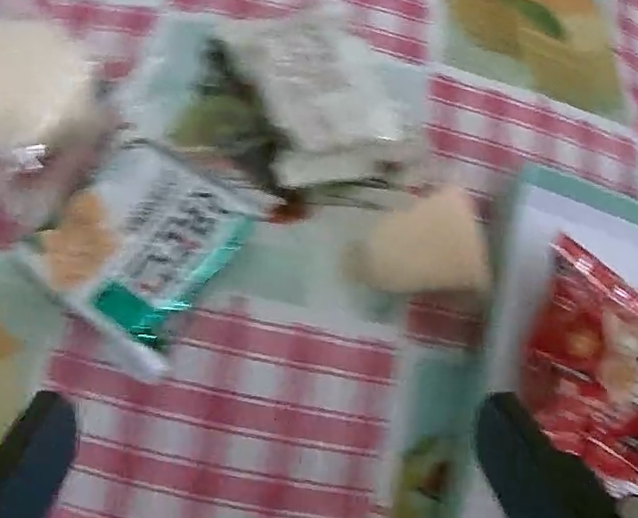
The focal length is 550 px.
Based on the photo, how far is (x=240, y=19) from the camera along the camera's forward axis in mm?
226

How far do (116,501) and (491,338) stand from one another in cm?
13.9

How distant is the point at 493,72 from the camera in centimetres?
24.5

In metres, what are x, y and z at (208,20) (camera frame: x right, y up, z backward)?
(-0.048, 0.106, -0.223)

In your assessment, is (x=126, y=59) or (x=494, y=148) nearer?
(x=126, y=59)

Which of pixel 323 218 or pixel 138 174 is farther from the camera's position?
pixel 323 218

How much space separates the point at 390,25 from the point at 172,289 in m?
0.16

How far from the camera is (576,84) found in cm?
25.5

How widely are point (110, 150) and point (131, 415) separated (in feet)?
0.33

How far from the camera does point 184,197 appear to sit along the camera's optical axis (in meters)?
0.17

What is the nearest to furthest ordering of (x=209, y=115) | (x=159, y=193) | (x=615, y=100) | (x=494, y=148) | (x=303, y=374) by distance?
1. (x=159, y=193)
2. (x=303, y=374)
3. (x=209, y=115)
4. (x=494, y=148)
5. (x=615, y=100)

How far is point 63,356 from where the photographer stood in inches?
6.87

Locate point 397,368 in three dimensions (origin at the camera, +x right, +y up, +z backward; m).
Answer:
(0.029, -0.040, -0.197)

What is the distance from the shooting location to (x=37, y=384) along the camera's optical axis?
0.557 feet

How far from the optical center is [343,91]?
0.20 meters

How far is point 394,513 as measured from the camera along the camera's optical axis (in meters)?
0.18

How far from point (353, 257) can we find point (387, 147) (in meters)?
0.04

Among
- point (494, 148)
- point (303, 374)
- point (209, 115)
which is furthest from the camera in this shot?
point (494, 148)

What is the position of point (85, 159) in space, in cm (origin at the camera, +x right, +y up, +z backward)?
(-9.0, 3.9, -19.6)

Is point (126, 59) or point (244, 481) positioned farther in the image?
point (126, 59)

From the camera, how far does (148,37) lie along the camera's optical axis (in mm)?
216

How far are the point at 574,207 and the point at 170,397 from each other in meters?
0.18

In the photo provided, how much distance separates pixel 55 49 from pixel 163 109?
0.172 ft
